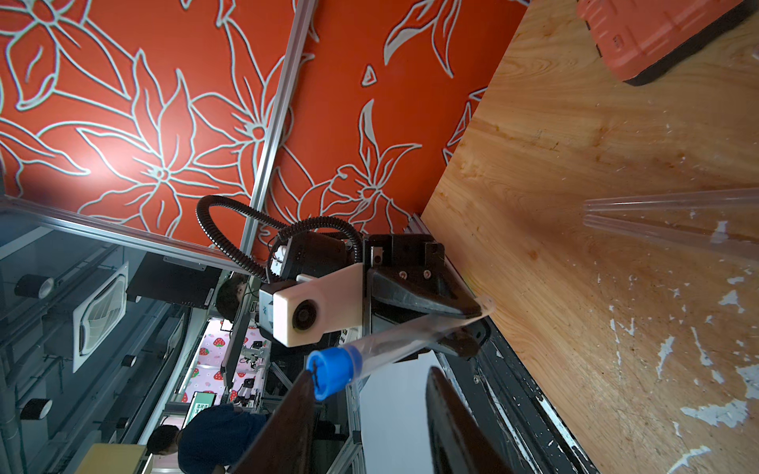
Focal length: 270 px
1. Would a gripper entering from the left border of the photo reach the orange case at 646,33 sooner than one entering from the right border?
No
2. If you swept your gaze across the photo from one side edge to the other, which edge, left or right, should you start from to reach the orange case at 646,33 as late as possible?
Left
